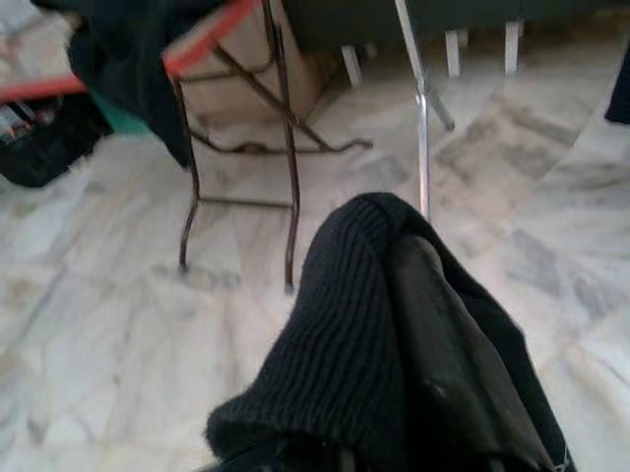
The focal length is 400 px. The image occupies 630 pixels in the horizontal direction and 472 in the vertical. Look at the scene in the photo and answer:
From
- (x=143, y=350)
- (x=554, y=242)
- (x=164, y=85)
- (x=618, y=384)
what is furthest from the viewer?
(x=143, y=350)

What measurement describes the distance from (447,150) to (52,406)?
52.19 inches

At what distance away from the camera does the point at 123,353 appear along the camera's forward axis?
1.102 meters

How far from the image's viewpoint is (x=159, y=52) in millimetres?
449

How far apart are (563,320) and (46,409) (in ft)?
4.272

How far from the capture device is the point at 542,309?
2.638ft

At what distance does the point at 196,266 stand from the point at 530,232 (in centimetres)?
91.7

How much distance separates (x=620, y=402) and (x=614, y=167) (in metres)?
0.560

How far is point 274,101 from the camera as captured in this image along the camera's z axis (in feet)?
2.873

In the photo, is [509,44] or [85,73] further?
[509,44]

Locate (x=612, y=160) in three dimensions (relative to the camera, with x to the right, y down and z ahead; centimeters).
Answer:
(72.0, -17.5, 95.3)

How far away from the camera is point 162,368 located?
1.022 meters

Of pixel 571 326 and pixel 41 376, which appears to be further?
pixel 41 376

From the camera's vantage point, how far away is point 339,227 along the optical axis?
0.077 meters

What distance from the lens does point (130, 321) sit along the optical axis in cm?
116.7

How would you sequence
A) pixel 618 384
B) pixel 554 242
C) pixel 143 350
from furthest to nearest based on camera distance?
1. pixel 143 350
2. pixel 554 242
3. pixel 618 384

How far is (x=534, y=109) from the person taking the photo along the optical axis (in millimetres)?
1152

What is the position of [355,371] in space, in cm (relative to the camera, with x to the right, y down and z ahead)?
(0.7, 2.5, 7.2)

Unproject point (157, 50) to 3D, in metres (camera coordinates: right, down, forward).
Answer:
(-0.181, -0.208, 0.448)

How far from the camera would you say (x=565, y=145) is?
3.387ft

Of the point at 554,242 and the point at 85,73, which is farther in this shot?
the point at 554,242

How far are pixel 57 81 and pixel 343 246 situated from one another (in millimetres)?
641

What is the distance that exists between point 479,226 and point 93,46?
0.862m
